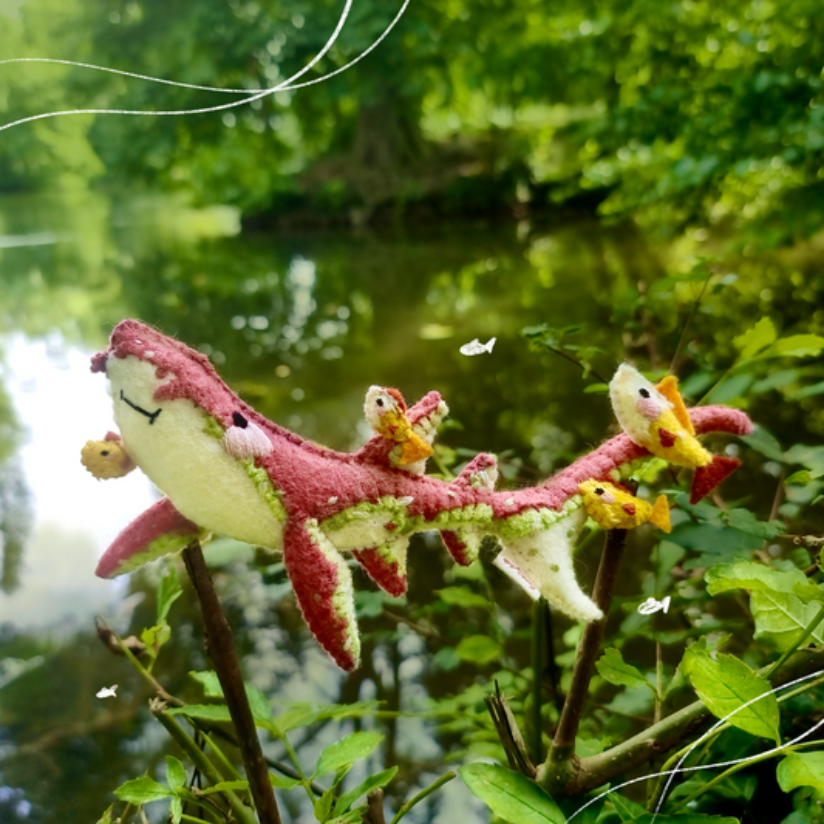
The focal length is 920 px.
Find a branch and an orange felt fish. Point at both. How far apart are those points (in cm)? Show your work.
Branch: pixel (582, 671), depth ≈ 34.5 cm
Orange felt fish: pixel (665, 427), depth ≈ 30.6 cm
Difference across the image ≈ 9.5 cm
Depth difference = 34.5 - 30.6 = 3.9 cm
Straight-line distance = √(difference across the image² + depth difference²) = √(9.5² + 3.9²) = 10.3 cm
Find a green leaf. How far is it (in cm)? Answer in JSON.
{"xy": [510, 795], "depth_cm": 30.1}
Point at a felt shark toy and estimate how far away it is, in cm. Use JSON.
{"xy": [328, 492], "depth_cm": 29.8}
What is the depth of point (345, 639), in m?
0.294
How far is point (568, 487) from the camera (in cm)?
31.6
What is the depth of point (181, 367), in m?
0.283
